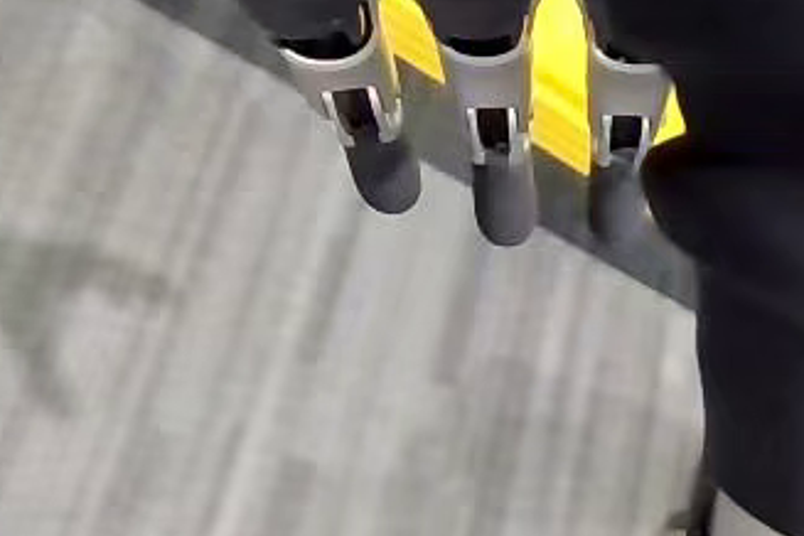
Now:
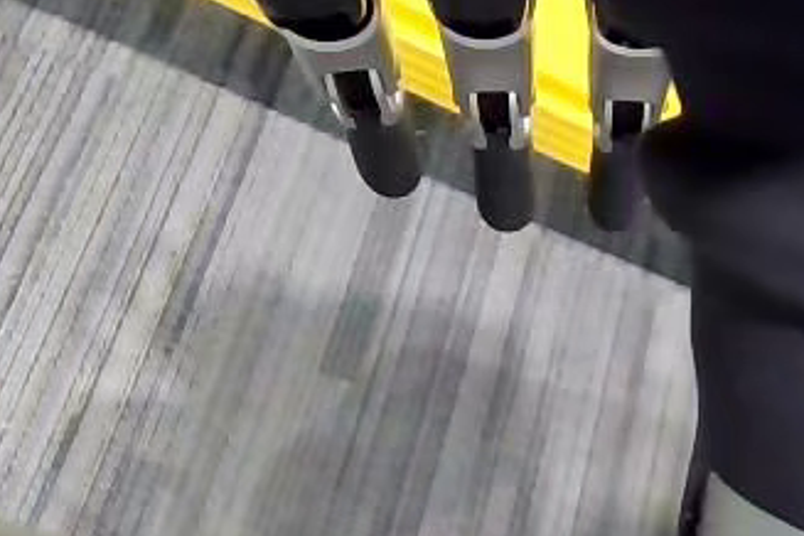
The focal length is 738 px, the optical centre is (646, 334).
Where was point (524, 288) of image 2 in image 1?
[566, 294]
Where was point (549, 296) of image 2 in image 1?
[583, 301]
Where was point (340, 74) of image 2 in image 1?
on the gripper
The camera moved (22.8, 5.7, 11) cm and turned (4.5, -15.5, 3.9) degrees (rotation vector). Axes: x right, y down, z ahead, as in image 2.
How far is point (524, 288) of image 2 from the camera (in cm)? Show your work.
Same point in image 1: (566, 294)
Lens distortion: small
Corrected for the turn = (566, 294) rotated by (-4.5, 15.5, -3.9) degrees = (766, 351)
Shift in x = 766 − 524 = 242 px
Pixels from centre = 766 − 646 = 120 px
Depth = (focal length × move right − pixels from centre × move ahead) ÷ shift = (738 × 22.8 − 120 × 11) ÷ 242 = (16826.4 − 1320) ÷ 242 = 15506.4 ÷ 242 = 64.1 cm
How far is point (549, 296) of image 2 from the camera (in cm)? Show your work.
Same point in image 1: (583, 301)
Lens distortion: small
Corrected for the turn = (583, 301) rotated by (-4.5, 15.5, -3.9) degrees = (784, 357)
Shift in x = 784 − 549 = 235 px
Pixels from centre = 784 − 646 = 138 px
Depth = (focal length × move right − pixels from centre × move ahead) ÷ shift = (738 × 22.8 − 138 × 11) ÷ 235 = (16826.4 − 1518) ÷ 235 = 15308.4 ÷ 235 = 65.1 cm
